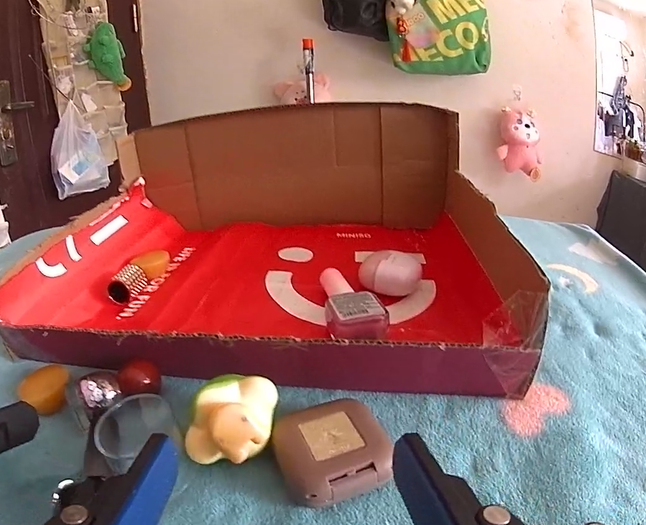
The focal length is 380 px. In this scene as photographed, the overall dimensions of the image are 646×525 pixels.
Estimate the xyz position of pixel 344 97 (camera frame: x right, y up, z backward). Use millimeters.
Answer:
(86, 596, -1281)

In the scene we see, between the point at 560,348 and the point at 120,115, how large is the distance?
4.724 ft

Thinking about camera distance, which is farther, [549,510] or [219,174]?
[219,174]

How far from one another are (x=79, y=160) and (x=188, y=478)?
112.6 cm

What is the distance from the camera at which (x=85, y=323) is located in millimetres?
255

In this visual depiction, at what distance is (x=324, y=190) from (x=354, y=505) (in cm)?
32.9

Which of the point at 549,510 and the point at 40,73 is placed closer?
the point at 549,510

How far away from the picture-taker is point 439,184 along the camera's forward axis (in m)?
0.391

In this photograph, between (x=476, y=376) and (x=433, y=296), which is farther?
(x=433, y=296)

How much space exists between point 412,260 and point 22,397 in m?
0.288

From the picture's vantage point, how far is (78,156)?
3.107 ft

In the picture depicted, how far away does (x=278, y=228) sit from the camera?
16.71 inches

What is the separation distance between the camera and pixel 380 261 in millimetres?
282

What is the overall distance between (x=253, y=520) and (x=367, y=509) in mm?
47

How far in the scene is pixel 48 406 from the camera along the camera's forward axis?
0.552 ft

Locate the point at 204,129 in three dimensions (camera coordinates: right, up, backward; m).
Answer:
(-0.126, 0.153, -0.393)

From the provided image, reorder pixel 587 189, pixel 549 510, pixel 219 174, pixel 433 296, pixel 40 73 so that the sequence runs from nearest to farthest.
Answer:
pixel 549 510, pixel 433 296, pixel 219 174, pixel 40 73, pixel 587 189

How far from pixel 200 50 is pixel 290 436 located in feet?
5.000

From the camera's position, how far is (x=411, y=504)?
0.086 m

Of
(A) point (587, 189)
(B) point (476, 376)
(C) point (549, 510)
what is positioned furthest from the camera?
(A) point (587, 189)

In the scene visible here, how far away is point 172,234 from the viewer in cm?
41.8

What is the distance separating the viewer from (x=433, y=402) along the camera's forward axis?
18.6 centimetres

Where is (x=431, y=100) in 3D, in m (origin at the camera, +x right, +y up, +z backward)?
(0.385, 0.583, -1.225)
